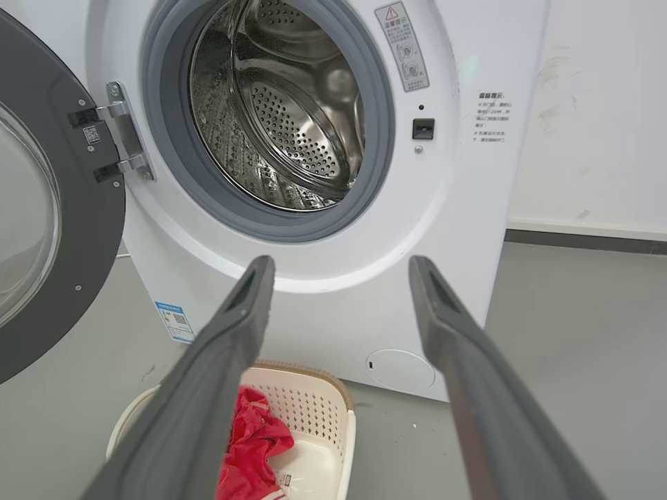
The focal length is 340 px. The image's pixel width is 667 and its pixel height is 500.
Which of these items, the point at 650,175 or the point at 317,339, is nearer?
the point at 317,339

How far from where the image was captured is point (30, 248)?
1.359ft

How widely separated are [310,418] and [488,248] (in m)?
0.380

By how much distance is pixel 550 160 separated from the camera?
0.846 metres

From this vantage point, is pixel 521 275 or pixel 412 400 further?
pixel 521 275

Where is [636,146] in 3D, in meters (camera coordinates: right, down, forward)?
(0.702, -0.239, 0.775)

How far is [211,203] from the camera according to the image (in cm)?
52.0

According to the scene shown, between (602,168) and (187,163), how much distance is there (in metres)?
0.926

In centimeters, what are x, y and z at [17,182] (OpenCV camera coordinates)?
(-36.5, -7.8, 38.6)

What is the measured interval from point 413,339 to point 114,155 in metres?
0.501

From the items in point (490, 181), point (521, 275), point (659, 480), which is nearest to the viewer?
point (490, 181)

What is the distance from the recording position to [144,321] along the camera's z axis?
86.5 centimetres

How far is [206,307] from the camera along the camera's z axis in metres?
0.634

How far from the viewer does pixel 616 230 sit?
878mm

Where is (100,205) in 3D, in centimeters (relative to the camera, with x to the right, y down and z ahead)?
(-31.9, -6.0, 46.5)

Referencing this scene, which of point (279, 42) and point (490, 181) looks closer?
point (490, 181)

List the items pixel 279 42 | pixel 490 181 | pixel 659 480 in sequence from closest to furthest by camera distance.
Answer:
pixel 490 181
pixel 659 480
pixel 279 42

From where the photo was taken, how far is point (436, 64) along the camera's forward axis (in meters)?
0.327

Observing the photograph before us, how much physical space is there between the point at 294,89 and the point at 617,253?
3.075 ft

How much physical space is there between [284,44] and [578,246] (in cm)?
90.9

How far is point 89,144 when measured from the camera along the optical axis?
43.9 cm

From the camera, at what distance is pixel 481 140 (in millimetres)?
335

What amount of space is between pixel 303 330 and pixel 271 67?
0.554m
